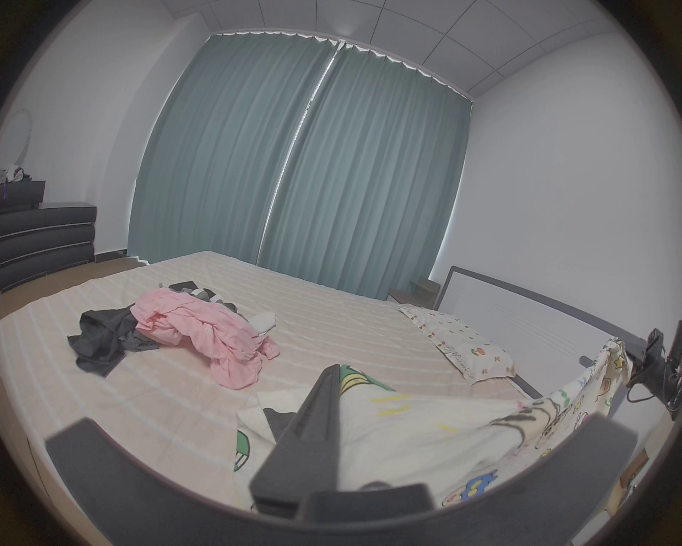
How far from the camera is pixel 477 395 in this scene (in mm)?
501

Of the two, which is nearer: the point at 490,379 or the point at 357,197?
the point at 490,379

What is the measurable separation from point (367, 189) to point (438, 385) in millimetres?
1499

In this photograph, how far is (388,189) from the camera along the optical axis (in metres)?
1.514

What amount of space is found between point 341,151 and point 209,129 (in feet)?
4.247

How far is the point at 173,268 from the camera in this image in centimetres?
75.8

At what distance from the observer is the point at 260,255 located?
1528mm

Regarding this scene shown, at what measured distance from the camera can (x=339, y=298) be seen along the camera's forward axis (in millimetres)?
1196

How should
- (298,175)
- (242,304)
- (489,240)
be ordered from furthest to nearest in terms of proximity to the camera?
(298,175) → (489,240) → (242,304)

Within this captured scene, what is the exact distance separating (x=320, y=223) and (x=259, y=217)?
1.768 ft

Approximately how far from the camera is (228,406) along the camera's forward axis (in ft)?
0.944

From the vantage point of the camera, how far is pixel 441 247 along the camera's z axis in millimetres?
1697

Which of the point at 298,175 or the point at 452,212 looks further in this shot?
the point at 452,212

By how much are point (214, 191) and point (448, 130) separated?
2.377 meters

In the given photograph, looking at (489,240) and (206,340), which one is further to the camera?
(489,240)

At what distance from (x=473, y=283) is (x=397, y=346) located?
861mm

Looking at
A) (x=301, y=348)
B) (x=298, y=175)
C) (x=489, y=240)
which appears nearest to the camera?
(x=301, y=348)

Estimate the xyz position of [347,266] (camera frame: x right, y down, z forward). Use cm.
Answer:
(6.3, -5.9, 165.4)

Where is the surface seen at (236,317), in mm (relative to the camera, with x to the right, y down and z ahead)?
(-273, 117, 439)

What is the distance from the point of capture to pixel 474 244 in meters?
1.267

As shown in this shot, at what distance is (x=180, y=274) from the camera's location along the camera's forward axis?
72.4 centimetres

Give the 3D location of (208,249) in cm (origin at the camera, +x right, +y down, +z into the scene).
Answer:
(-121.9, -21.9, 147.7)

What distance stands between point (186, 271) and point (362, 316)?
3.209 feet
